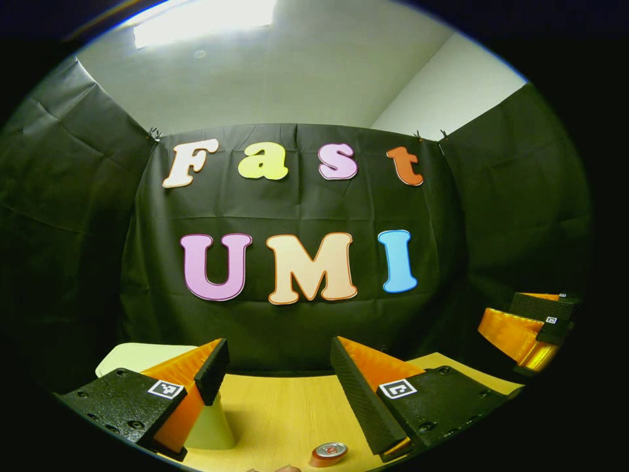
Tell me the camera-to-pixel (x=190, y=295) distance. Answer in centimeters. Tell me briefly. It's 68.0 cm away.
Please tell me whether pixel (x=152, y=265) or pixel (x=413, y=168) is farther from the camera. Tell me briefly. That's pixel (x=413, y=168).
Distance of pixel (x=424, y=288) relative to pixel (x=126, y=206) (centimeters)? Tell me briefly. Approximately 138.2 cm.
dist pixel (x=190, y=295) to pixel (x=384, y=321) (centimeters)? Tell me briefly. Roughly 78.0 cm.
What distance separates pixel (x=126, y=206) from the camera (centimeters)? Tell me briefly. 66.0 cm.
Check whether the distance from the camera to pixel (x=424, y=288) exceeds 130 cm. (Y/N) N
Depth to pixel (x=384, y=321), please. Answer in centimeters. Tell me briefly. It's 72.1 cm away.
